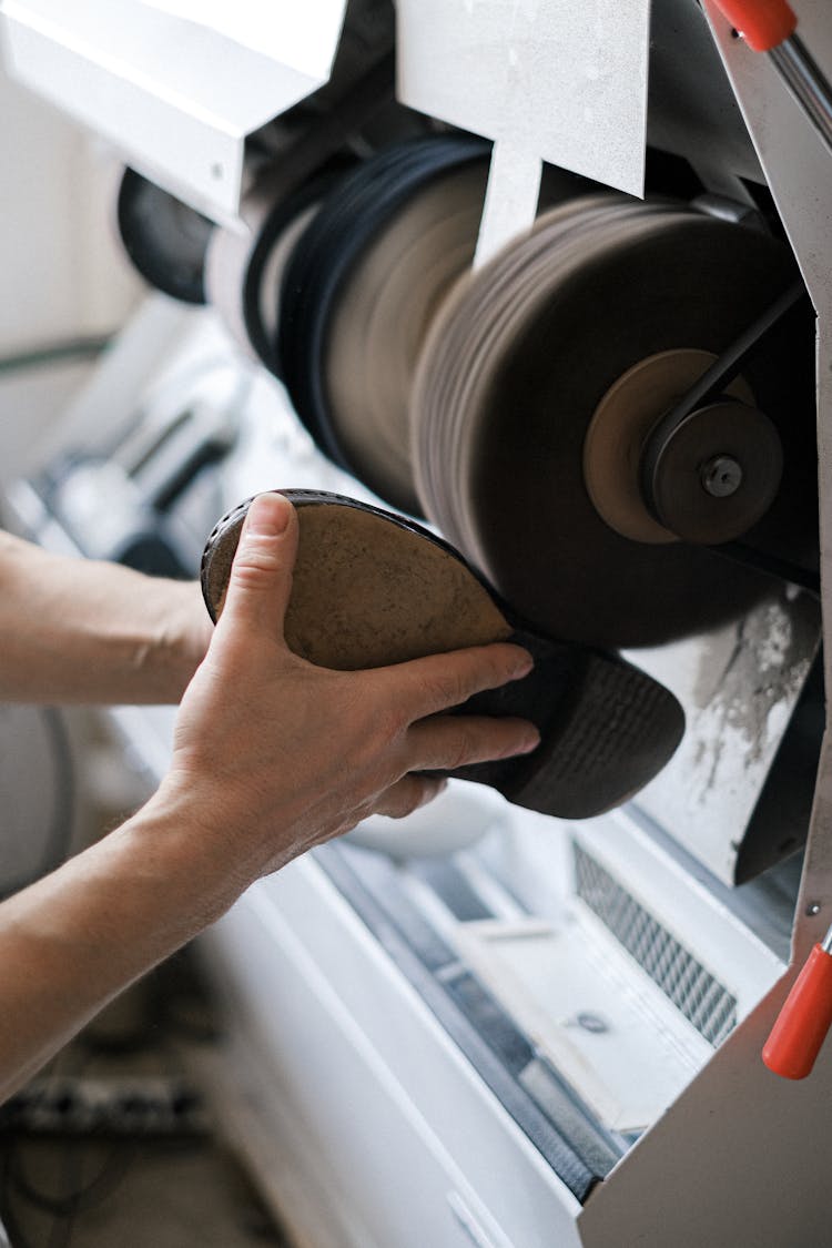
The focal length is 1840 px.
How wide does the metal pulley at x=683, y=457 measure? Round it. Reply in plain English.
Best guess: 10 centimeters.
To pick up the rotating wheel at x=582, y=368, how wide is it across? Round it. Reply in plain English.
About 24 centimeters, judging by the image.
Tell me which of the metal grate and the rotating wheel at x=582, y=368 sits nearer to the lens. Reply in plain English.
Pretty sure it's the rotating wheel.
